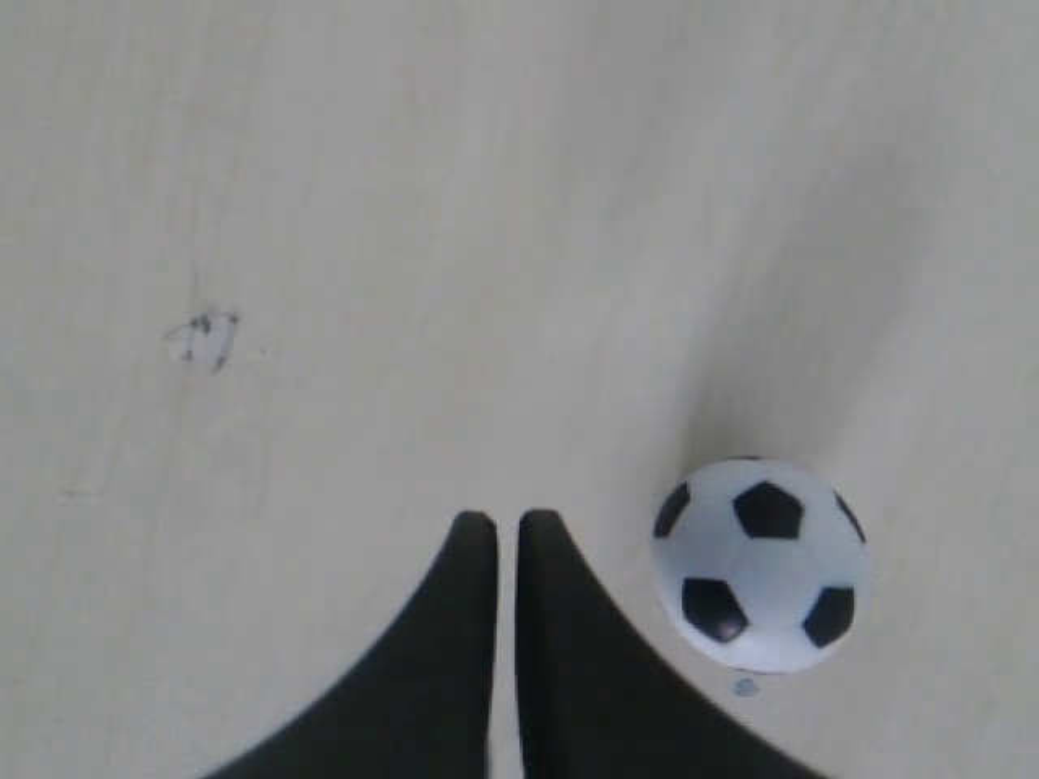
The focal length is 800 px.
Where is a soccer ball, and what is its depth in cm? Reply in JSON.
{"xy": [760, 562], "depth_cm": 12.3}
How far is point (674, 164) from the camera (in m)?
0.14
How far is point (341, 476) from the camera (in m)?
0.15
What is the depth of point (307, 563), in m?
0.15
